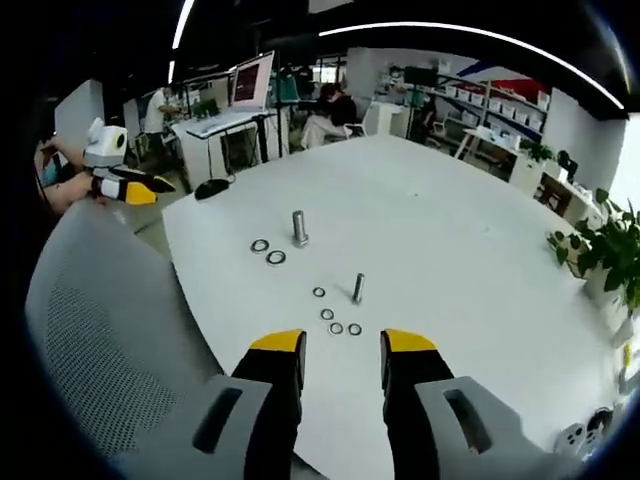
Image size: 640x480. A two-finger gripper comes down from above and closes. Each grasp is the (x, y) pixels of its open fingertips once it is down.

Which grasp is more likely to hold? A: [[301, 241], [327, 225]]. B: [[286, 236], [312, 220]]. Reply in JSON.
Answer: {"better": "B", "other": "misses"}

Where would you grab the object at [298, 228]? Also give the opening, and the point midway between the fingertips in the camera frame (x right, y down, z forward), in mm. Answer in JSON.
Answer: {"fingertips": [[284, 227], [313, 228]], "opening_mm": 53, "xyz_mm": [-63, -18, 370]}

